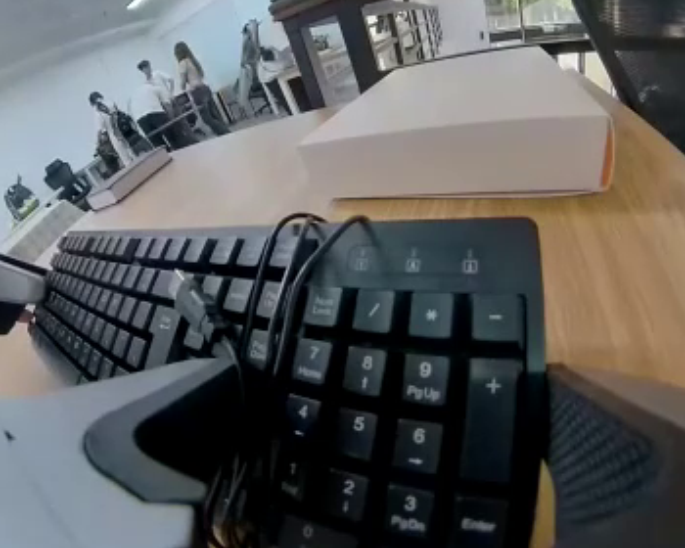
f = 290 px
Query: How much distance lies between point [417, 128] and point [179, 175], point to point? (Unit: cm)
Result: About 57.3 centimeters
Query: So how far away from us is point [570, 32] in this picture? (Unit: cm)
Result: About 441.5 centimeters
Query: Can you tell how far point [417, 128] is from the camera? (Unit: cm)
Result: About 18.5 centimeters
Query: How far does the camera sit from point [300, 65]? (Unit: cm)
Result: About 60.9 centimeters
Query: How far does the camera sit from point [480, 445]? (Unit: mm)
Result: About 82 millimeters
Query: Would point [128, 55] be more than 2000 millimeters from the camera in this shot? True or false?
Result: True
